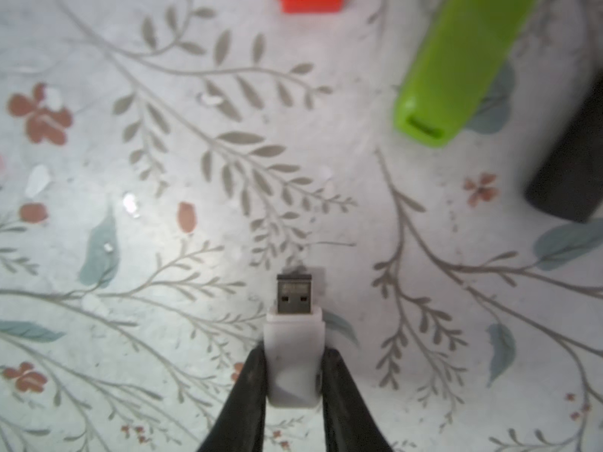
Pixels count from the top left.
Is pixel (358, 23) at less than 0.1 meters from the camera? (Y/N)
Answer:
Y.
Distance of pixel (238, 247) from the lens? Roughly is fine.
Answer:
Roughly 0.08 meters.
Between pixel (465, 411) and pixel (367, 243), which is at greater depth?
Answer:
Pixel (465, 411).
